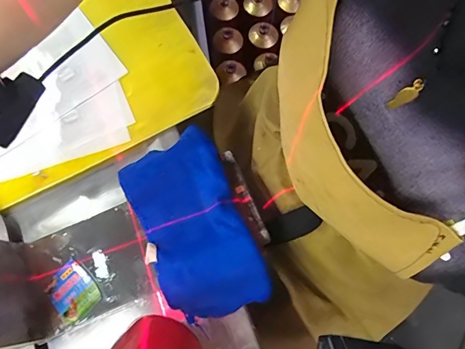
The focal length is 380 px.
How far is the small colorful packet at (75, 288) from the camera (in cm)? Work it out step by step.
Opposite edges: (55, 273), (88, 313)
True size ~ 5.2 cm
Size in pixels = sqrt((88 - 55)**2 + (313 - 273)**2) = 52 px
Depth = focal length * true size / size in pixels = 380 * 5.2 / 52 = 38.0 cm
